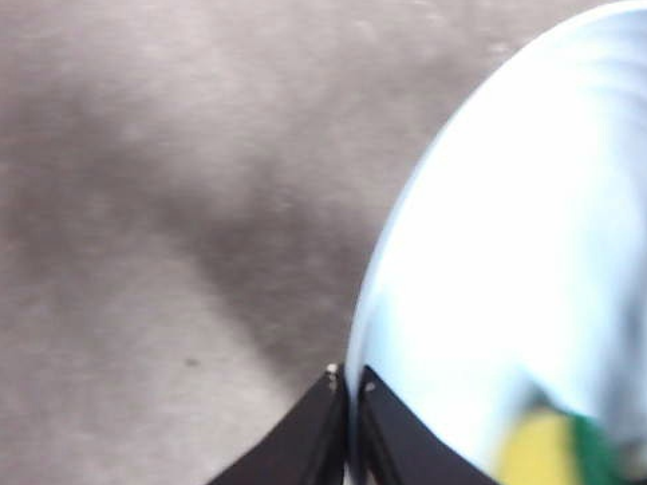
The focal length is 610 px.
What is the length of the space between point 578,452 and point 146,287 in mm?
178

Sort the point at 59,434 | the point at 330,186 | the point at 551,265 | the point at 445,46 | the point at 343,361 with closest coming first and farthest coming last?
the point at 551,265 < the point at 59,434 < the point at 343,361 < the point at 330,186 < the point at 445,46

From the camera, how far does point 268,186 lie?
0.28m

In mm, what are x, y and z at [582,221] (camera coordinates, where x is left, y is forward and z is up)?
(-74, 173, 6)

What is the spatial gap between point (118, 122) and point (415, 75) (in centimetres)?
14.8

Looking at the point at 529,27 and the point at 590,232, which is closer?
the point at 590,232

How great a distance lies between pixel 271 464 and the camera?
8.8 cm

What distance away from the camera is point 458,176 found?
0.15 m

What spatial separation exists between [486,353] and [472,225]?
36 millimetres

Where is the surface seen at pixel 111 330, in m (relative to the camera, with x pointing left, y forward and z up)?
(0.087, 0.255, -0.036)

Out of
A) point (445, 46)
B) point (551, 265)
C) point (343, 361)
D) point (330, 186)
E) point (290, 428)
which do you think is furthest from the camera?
point (445, 46)

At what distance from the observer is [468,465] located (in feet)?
0.28

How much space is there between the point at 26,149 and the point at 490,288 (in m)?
0.21

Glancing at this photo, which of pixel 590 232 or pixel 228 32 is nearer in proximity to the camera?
pixel 590 232

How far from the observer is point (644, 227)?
18.1 cm

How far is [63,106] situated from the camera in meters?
0.28

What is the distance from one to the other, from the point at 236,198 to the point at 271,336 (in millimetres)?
65

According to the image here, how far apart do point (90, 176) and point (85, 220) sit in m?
0.02

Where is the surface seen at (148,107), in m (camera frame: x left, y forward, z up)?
(0.079, 0.283, 0.061)

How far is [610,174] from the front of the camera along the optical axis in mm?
174

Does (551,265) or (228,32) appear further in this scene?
(228,32)

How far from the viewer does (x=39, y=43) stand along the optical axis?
282 millimetres

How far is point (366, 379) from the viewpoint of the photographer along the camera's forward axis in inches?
4.74
